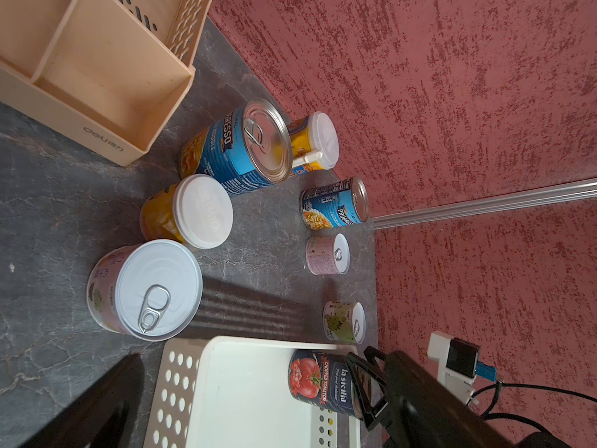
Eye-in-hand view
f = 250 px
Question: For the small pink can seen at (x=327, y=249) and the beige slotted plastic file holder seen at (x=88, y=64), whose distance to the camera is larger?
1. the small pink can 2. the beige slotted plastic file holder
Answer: 1

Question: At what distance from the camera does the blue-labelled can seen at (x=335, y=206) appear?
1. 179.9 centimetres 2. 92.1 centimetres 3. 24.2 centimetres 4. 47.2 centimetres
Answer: 4

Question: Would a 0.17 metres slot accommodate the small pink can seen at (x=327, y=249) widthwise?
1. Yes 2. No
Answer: 1

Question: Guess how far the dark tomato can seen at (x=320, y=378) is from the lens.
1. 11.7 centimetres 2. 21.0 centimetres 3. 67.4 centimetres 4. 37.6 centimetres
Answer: 4

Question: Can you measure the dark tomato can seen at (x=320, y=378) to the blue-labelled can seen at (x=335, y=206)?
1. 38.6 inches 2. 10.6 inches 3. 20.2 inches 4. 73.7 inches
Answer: 2

